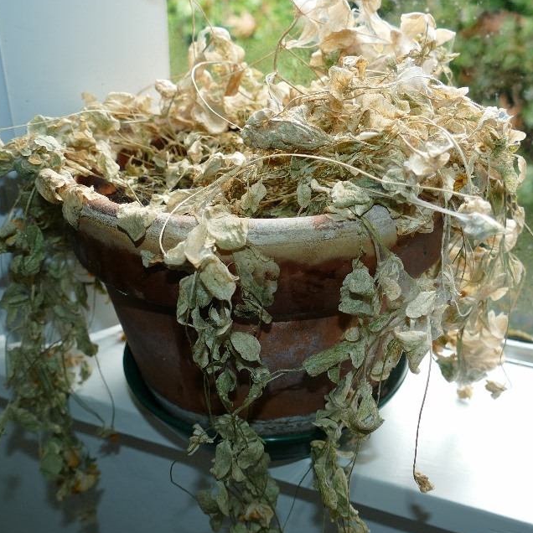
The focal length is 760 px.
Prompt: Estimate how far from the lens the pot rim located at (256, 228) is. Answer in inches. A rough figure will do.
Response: That's 11 in.

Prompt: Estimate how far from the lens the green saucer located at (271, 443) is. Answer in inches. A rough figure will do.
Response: That's 14 in.

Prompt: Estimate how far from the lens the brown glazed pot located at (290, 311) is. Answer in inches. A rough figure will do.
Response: That's 12 in.

